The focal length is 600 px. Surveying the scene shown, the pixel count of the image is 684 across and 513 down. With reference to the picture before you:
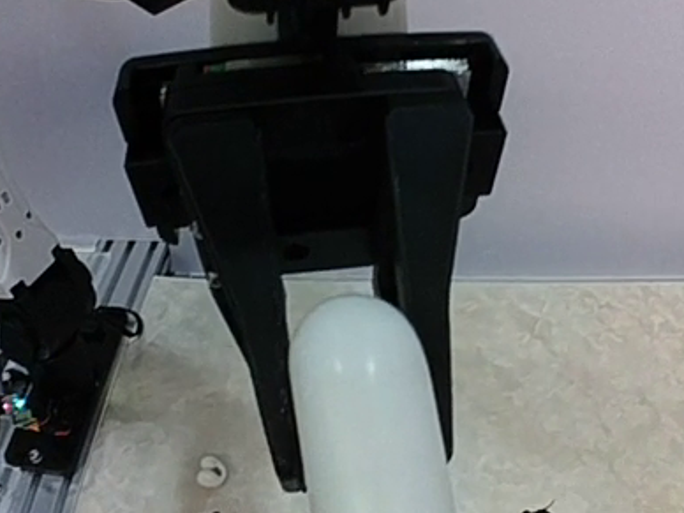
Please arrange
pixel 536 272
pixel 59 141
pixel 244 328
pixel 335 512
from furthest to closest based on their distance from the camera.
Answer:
pixel 536 272 → pixel 59 141 → pixel 244 328 → pixel 335 512

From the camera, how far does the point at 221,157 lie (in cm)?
12.6

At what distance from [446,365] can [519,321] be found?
0.510m

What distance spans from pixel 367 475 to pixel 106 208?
2.181ft

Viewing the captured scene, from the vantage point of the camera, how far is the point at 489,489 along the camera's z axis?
0.453m

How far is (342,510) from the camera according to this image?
0.086 m

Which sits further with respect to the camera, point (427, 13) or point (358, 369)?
point (427, 13)

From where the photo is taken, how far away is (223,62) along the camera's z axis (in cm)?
14.3

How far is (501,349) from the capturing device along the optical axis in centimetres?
56.8

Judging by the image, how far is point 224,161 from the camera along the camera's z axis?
126 millimetres

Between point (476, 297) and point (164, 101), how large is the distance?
1.745ft

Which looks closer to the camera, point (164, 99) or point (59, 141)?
point (164, 99)

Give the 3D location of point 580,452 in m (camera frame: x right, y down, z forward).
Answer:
(0.205, 0.171, 0.475)

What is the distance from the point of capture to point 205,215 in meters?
0.123

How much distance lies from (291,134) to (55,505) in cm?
43.8

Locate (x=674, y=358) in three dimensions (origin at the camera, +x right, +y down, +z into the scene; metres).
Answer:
(0.341, 0.108, 0.550)

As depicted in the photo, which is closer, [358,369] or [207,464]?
[358,369]

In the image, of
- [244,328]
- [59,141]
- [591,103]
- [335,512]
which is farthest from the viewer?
[59,141]

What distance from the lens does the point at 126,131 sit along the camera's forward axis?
5.76 inches

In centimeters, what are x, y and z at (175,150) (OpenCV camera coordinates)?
(-3.6, -2.3, 12.6)

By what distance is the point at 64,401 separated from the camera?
486mm

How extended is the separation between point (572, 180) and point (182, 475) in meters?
0.493

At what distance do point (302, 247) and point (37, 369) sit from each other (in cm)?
37.6
